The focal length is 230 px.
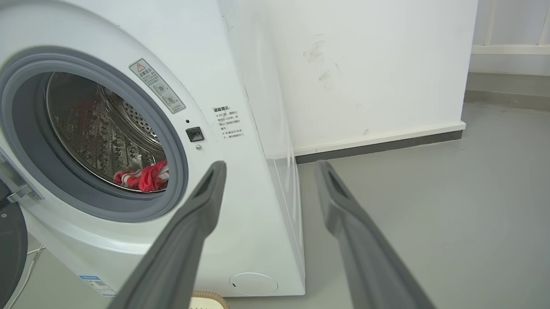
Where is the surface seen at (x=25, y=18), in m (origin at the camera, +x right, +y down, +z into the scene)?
(-0.325, -0.177, 0.259)

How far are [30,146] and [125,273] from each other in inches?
14.20

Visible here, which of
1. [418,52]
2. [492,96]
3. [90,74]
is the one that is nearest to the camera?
[90,74]

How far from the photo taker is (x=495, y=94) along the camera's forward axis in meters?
1.070

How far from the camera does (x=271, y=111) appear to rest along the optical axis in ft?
1.527

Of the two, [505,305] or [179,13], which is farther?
[505,305]

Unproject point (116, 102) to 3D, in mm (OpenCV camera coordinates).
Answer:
(-539, -178, 736)

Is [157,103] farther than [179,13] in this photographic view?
Yes

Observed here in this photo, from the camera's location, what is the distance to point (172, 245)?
6.7cm

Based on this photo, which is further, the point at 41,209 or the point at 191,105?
the point at 41,209

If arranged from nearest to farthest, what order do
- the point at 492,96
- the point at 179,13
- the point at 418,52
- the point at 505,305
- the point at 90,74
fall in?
the point at 179,13 < the point at 90,74 < the point at 505,305 < the point at 418,52 < the point at 492,96

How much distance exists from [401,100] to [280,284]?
766mm

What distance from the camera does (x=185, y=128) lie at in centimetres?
33.4

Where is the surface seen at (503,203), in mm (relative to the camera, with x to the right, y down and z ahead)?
(658, 142, 635)

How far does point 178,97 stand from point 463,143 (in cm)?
106.5

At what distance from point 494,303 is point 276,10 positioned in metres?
0.953

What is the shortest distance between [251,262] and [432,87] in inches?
33.84

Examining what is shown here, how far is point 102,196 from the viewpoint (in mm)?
482

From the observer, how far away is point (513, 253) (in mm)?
519

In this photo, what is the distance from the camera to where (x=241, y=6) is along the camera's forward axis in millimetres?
331

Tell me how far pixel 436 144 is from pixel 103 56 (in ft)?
3.637

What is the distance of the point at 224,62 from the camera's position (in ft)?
0.857

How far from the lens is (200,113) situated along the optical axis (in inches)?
12.51
